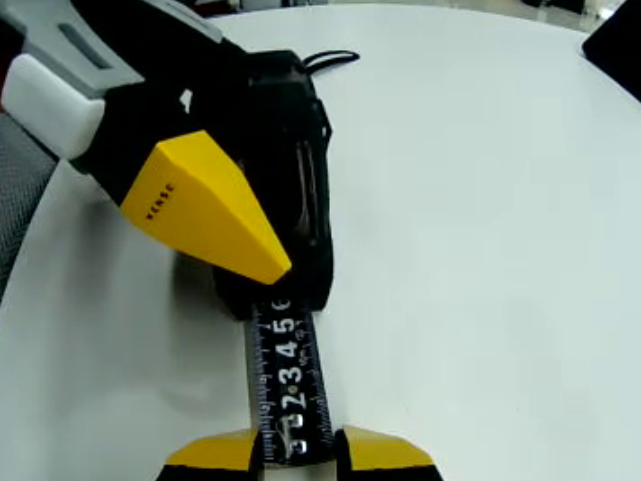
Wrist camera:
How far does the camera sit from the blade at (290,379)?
about 12.1 cm

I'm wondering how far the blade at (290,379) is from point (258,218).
about 5.4 cm

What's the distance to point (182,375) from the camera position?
about 13.6 cm

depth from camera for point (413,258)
about 17.3 cm

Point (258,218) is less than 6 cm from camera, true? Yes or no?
no

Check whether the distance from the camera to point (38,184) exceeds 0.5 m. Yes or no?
no

